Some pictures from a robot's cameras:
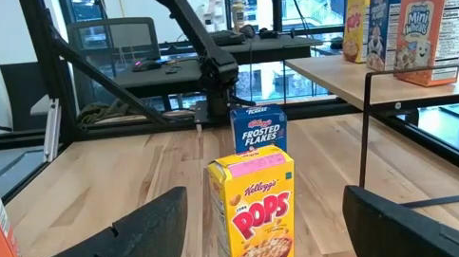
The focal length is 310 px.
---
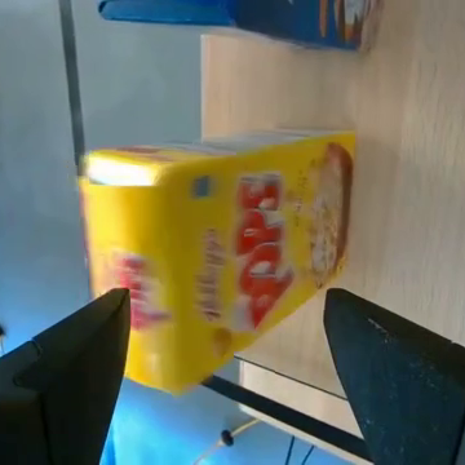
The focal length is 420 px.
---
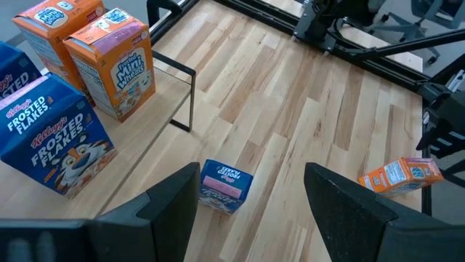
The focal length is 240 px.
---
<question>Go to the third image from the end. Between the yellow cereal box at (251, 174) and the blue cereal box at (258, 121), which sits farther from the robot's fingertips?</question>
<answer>The blue cereal box.</answer>
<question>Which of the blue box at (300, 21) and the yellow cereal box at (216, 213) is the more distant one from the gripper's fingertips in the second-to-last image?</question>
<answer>The blue box.</answer>
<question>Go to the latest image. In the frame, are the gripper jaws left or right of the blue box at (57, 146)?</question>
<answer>Right.</answer>
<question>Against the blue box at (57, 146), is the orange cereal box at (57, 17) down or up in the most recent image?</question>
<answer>Up.</answer>
